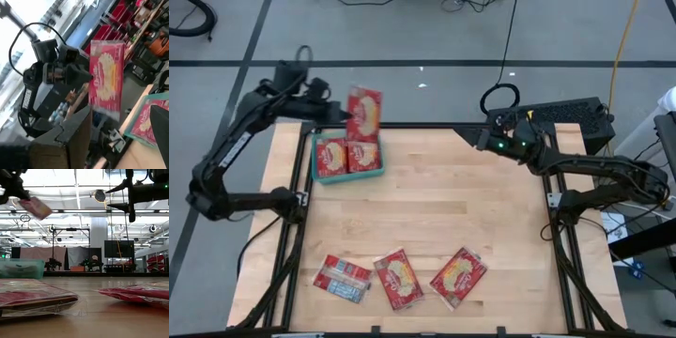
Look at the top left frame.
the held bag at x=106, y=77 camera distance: 36.1 centimeters
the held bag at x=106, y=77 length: 17.4 centimeters
